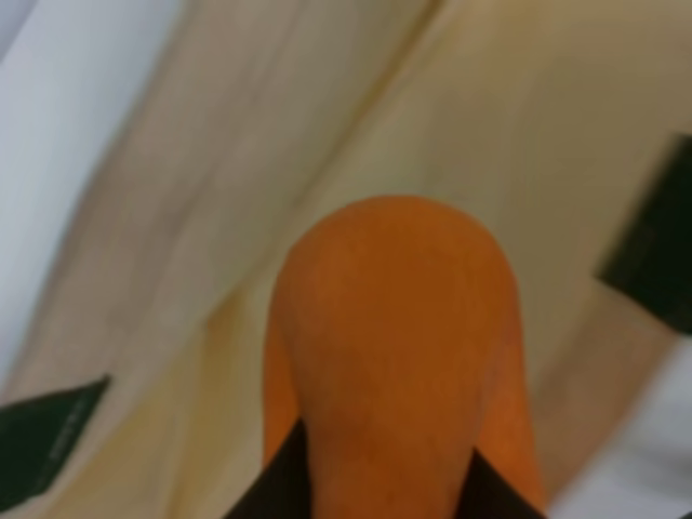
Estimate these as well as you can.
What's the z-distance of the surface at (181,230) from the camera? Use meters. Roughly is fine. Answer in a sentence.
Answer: In this image, the depth of the surface at (181,230) is roughly 0.29 m.
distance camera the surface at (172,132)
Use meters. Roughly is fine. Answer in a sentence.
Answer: From where the picture was taken, the surface at (172,132) is about 0.30 m away.
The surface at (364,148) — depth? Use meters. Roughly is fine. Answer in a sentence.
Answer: The surface at (364,148) lies at roughly 0.28 m from the camera.
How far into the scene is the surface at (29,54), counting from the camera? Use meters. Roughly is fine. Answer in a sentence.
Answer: By my estimate, the surface at (29,54) is 0.33 m from the camera.
